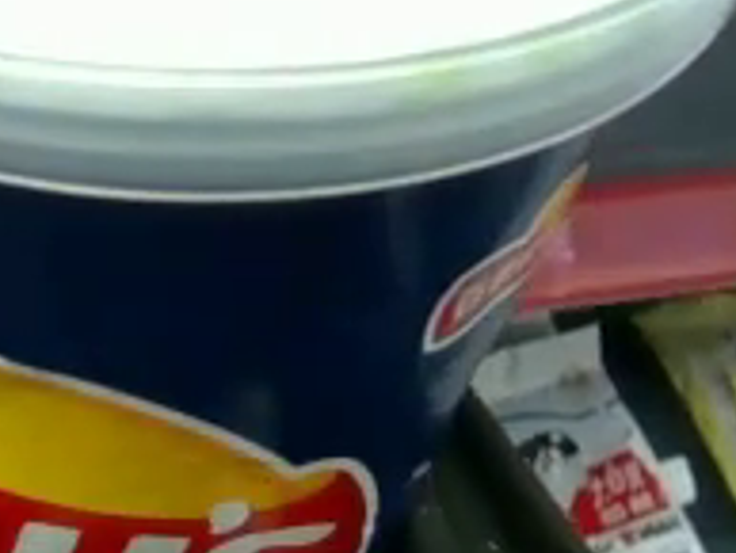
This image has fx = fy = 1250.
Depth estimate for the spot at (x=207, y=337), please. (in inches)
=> Looks like 2.5 in.
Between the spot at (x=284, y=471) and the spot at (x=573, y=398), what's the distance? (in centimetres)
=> ~81.0 cm
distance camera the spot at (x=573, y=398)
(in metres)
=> It's about 0.871 m away.
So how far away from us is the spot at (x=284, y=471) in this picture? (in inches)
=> Close to 3.0 in.
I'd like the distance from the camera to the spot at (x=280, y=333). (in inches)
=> I'd say 2.6 in.
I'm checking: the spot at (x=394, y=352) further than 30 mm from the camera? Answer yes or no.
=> yes
